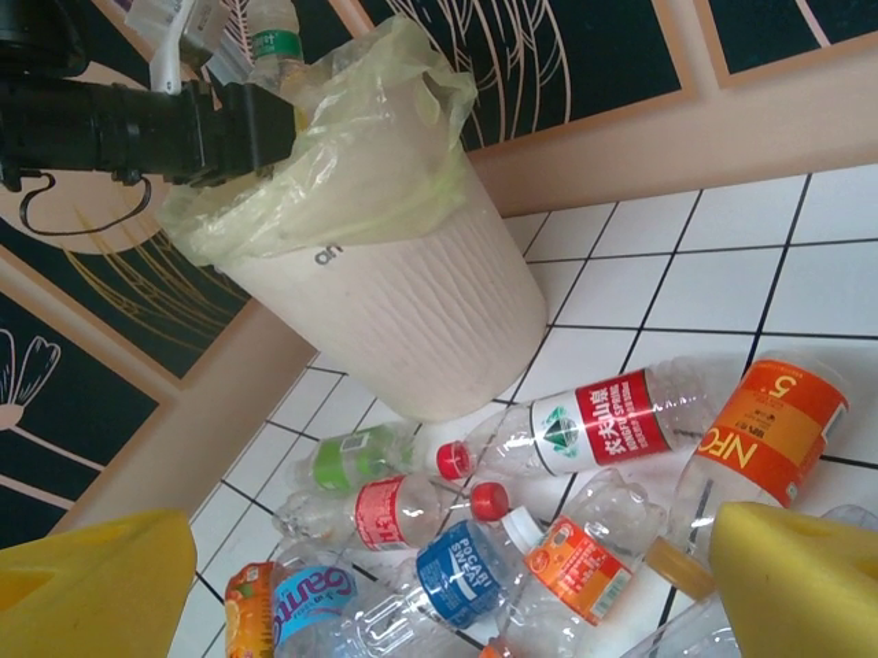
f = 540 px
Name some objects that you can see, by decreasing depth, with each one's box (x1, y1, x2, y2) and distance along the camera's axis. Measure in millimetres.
1. plastic bottle: [287, 424, 471, 491]; 521 mm
2. plastic bottle: [224, 562, 274, 658]; 470 mm
3. plastic bottle: [273, 474, 509, 551]; 439 mm
4. plastic bottle: [272, 547, 358, 658]; 417 mm
5. white trash can: [159, 18, 546, 421]; 417 mm
6. translucent yellow trash bag: [159, 16, 476, 266]; 375 mm
7. plastic bottle: [465, 358, 739, 477]; 368 mm
8. plastic bottle: [498, 469, 665, 658]; 331 mm
9. plastic bottle: [646, 352, 849, 600]; 312 mm

